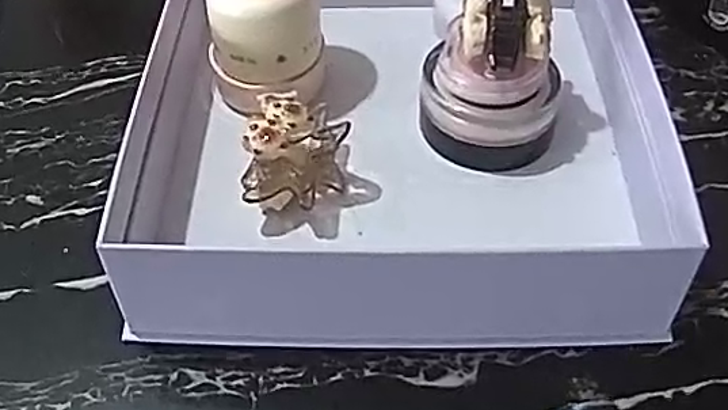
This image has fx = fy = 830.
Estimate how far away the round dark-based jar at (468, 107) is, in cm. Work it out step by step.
True span ≈ 6.4 cm
Opposite edges: (420, 99), (556, 123)
Span in the image = √((556 - 420)² + (123 - 99)²) = 138 px
Distance = focal length × true span / span in the image = 830 × 6.4 / 138 = 38.5 cm
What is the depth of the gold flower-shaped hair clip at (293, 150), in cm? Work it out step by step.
True span ≈ 4.9 cm
Opposite edges: (289, 210), (298, 99)
Span in the image = √((298 - 289)² + (210 - 99)²) = 111 px
Distance = focal length × true span / span in the image = 830 × 4.9 / 111 = 36.6 cm
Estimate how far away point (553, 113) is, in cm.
36.3
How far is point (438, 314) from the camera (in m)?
0.302
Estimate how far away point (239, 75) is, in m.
0.401
